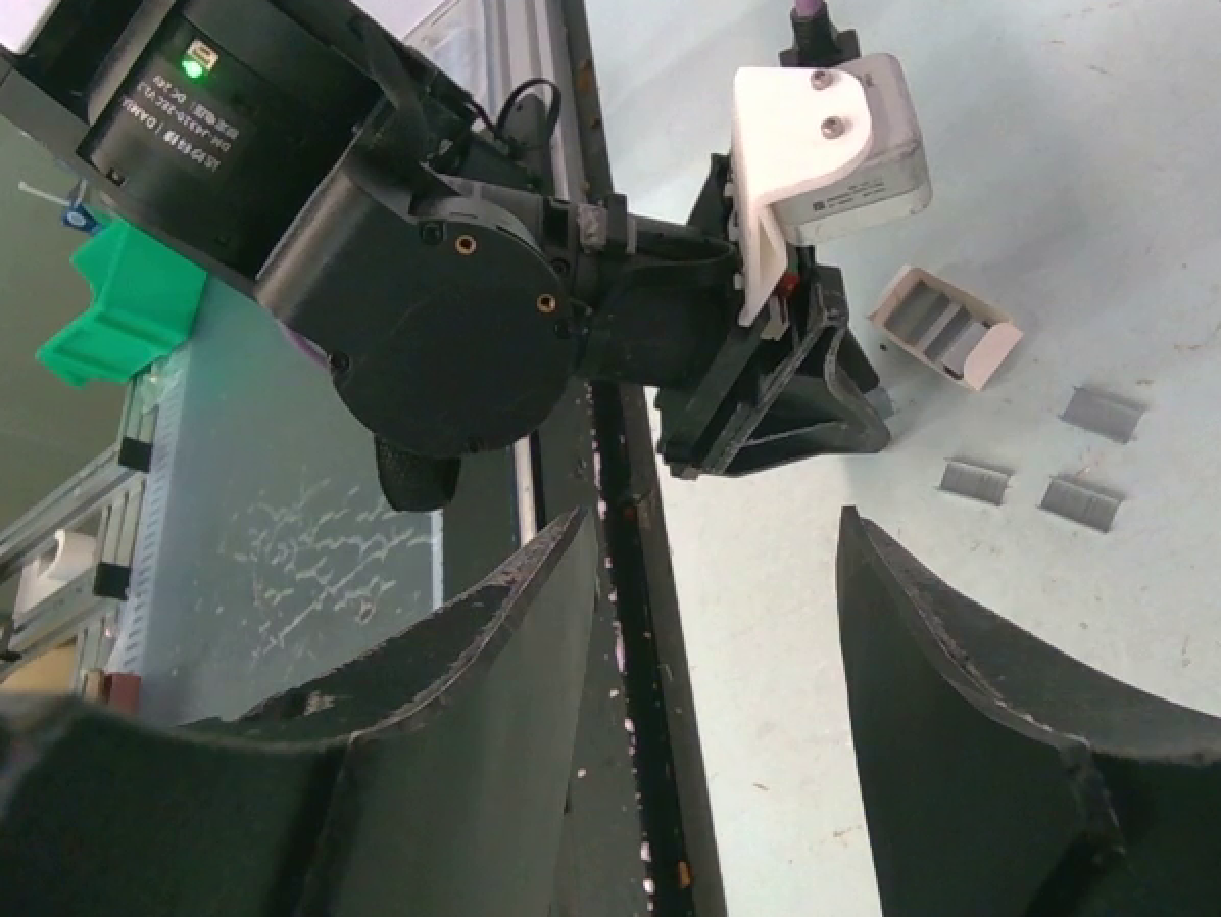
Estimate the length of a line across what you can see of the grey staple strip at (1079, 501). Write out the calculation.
Physical size ≈ 2.4 cm
Edge pixels: (1048, 489), (1113, 514)
Size in the image = sqrt((1113 - 1048)^2 + (514 - 489)^2) = 70 px
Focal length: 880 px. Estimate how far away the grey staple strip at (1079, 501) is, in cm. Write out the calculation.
Depth = focal length * physical size / size in the image = 880 * 2.4 / 70 = 30.2 cm
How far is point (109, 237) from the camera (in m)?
0.830
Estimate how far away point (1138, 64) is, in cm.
37.1
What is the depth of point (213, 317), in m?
0.815
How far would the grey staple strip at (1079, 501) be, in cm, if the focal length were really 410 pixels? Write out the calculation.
Depth = focal length * physical size / size in the image = 410 * 2.4 / 70 = 14.1 cm
